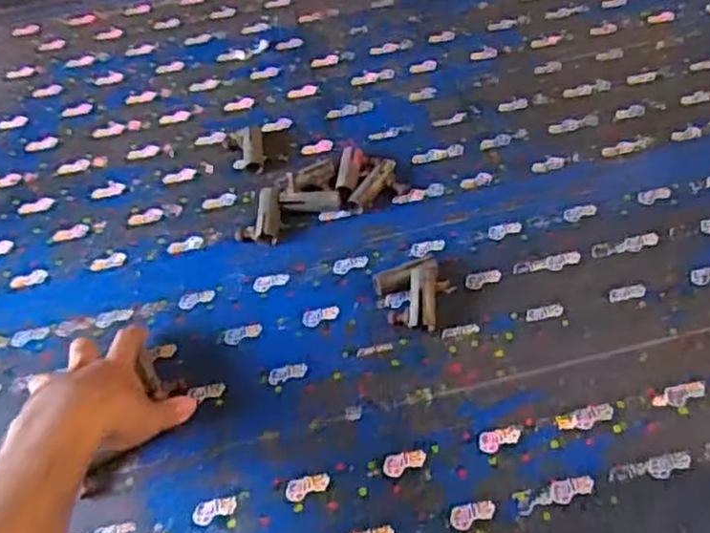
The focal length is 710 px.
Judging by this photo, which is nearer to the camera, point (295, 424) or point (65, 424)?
point (65, 424)

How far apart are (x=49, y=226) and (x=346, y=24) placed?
46.1 cm

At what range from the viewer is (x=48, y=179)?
0.800 metres

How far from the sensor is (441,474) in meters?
0.540

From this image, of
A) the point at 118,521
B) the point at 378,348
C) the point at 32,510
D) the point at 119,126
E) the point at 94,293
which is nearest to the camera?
the point at 32,510

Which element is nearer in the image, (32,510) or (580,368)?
(32,510)

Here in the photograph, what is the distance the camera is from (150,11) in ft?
3.301

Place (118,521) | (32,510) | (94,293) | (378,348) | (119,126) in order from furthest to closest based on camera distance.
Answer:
(119,126) > (94,293) > (378,348) > (118,521) > (32,510)

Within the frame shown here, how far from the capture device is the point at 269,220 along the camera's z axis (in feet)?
2.278

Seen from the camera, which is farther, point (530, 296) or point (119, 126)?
point (119, 126)

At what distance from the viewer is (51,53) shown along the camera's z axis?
0.963m

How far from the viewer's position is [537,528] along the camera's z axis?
50.7 centimetres

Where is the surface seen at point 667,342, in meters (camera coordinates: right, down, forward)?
(0.261, 0.063, 0.587)

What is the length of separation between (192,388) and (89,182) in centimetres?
31.3

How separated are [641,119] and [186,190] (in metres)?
0.508

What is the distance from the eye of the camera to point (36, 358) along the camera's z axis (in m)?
0.648

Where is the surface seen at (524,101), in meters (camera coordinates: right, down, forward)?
(0.195, -0.190, 0.810)

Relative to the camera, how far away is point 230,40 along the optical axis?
94.1 centimetres

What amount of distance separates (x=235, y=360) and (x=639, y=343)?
1.134ft

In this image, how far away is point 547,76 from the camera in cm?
84.0

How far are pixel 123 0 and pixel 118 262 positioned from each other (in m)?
0.534

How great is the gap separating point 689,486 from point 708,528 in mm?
31

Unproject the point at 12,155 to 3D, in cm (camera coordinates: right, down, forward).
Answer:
(-40.1, -13.1, 83.2)
